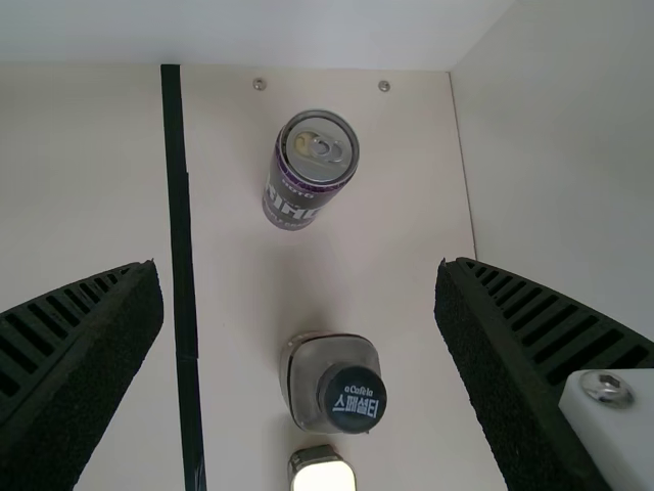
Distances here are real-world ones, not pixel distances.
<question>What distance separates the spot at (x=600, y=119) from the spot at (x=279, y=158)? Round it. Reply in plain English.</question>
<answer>A straight line from the spot at (x=600, y=119) to the spot at (x=279, y=158) would be 0.24 m long.</answer>
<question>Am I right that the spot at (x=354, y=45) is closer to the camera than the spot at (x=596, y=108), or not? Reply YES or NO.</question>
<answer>NO</answer>
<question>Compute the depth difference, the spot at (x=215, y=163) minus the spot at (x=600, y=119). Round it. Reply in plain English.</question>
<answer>The additional distance from the camera to the spot at (x=215, y=163), beyond the spot at (x=600, y=119), is 0.11 m.</answer>
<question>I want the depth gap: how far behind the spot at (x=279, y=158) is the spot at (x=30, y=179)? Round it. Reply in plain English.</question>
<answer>Compared with the spot at (x=279, y=158), the spot at (x=30, y=179) is farther from the lens by 0.10 m.</answer>
